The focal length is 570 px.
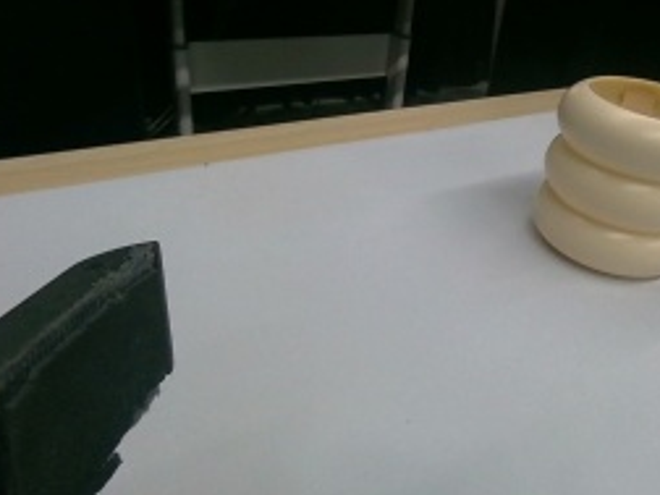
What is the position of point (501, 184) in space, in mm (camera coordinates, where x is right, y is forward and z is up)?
(131, 420, 48)

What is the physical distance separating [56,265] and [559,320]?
0.879ft

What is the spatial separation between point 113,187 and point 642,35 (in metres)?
1.380

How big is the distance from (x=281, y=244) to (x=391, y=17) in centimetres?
180.2

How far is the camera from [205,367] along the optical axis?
0.261 m

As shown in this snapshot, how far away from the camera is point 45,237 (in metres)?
0.336

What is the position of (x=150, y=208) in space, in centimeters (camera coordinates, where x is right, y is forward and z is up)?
(-10.9, 36.5, 2.5)

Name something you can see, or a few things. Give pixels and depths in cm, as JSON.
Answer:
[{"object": "holder", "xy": [637, 174], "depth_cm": 28.7}]

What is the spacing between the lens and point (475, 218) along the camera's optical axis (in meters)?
0.377

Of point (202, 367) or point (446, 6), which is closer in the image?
point (202, 367)

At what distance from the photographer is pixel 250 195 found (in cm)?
38.6

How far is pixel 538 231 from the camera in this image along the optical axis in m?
0.367

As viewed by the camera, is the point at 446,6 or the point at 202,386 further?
the point at 446,6

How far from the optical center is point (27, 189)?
1.332 feet

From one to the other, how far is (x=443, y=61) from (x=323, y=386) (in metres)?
2.417

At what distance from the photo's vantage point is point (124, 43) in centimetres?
135.4

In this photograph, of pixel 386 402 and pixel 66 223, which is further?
pixel 66 223

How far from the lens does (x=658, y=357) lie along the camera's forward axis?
0.276 meters
